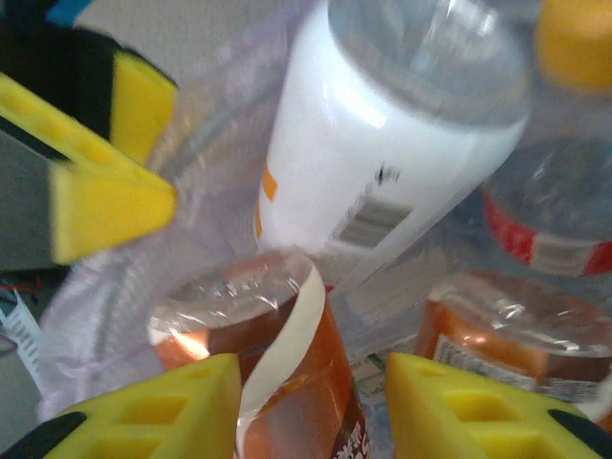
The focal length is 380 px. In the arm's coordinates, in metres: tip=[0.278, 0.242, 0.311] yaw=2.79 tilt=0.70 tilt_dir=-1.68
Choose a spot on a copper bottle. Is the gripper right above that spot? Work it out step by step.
Copper bottle: pixel (287, 382)
Where the gripper would land: (323, 364)
Error right in the picture: about -0.009 m
Error up in the picture: about -0.004 m
Picture right, in the arm's axes = (cos(yaw), sin(yaw)) = (cos(2.79), sin(2.79)) = (-0.939, 0.344)
Picture up, in the arm's axes = (-sin(yaw), cos(yaw)) = (-0.344, -0.939)
Move = error right * picture right + error up * picture up = -0.009 * (-0.939, 0.344) + (-0.004) * (-0.344, -0.939) = (0.010, 0.001) m
Goal = tip + move = (0.278, 0.242) + (0.010, 0.001) = (0.288, 0.243) m
Length of the move = sqrt(0.010^2 + 0.001^2) = 0.010 m
Lined up (within 0.02 m)? 0.010 < 0.02, so yes
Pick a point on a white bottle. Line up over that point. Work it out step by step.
White bottle: pixel (382, 163)
Where the gripper would land: (323, 364)
Error right in the picture: about 0.020 m
Error up in the picture: about 0.050 m
Picture right, in the arm's axes = (cos(yaw), sin(yaw)) = (cos(2.79), sin(2.79)) = (-0.939, 0.344)
Picture up, in the arm's axes = (-sin(yaw), cos(yaw)) = (-0.344, -0.939)
Move = error right * picture right + error up * picture up = 0.020 * (-0.939, 0.344) + 0.050 * (-0.344, -0.939) = (-0.036, -0.040) m
Goal = tip + move = (0.278, 0.242) + (-0.036, -0.040) = (0.242, 0.202) m
Length of the move = sqrt((-0.036)^2 + (-0.040)^2) = 0.054 m
Lined up already (within 0.02 m)? 0.054 >= 0.02, so no
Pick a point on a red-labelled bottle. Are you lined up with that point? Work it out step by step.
Red-labelled bottle: pixel (555, 239)
Where the gripper would land: (323, 364)
Error right in the picture: about 0.073 m
Error up in the picture: about 0.037 m
Picture right, in the arm's axes = (cos(yaw), sin(yaw)) = (cos(2.79), sin(2.79)) = (-0.939, 0.344)
Picture up, in the arm's axes = (-sin(yaw), cos(yaw)) = (-0.344, -0.939)
Move = error right * picture right + error up * picture up = 0.073 * (-0.939, 0.344) + 0.037 * (-0.344, -0.939) = (-0.081, -0.010) m
Goal = tip + move = (0.278, 0.242) + (-0.081, -0.010) = (0.197, 0.232) m
Length of the move = sqrt((-0.081)^2 + (-0.010)^2) = 0.082 m
Lined up (within 0.02 m)? 0.082 >= 0.02, so no
